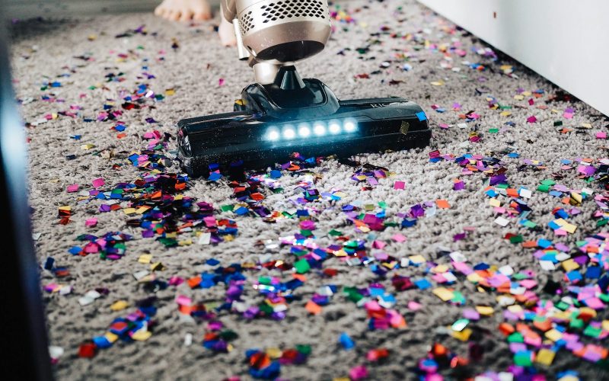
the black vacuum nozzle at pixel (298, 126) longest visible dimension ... 9.4 inches
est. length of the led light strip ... 3.5 inches
